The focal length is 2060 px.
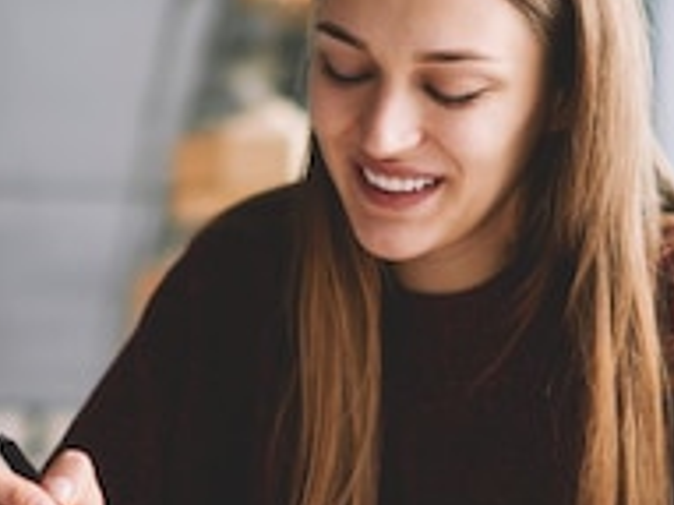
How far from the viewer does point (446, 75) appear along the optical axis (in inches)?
57.9

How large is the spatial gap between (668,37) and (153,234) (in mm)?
3815

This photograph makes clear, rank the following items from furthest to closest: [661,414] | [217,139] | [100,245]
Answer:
1. [100,245]
2. [217,139]
3. [661,414]

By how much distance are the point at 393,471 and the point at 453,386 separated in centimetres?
8

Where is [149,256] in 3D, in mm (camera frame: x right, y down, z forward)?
(-796, 15, 8853)

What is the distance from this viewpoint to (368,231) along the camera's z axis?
4.86 feet

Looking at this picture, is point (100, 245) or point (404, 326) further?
point (100, 245)

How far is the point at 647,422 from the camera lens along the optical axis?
143 centimetres

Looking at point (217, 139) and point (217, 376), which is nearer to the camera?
point (217, 376)

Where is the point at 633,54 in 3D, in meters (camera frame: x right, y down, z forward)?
(0.22, -0.15, 1.53)

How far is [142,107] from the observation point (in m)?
6.69

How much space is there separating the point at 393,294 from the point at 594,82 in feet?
0.75

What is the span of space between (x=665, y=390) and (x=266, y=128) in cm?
240

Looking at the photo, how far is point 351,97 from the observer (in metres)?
1.49

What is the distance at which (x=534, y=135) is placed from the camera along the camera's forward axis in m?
1.54

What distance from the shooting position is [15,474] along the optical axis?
45.5 inches

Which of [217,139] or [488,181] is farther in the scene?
[217,139]

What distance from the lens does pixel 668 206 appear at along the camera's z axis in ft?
5.23

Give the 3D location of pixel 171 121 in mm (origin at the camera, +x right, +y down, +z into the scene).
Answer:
(-543, -429, 6812)

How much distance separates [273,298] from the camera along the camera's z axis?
5.27ft

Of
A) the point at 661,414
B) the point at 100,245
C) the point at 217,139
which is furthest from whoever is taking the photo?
the point at 100,245

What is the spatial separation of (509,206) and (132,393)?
0.32 metres

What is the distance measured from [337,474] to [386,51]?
0.31 m
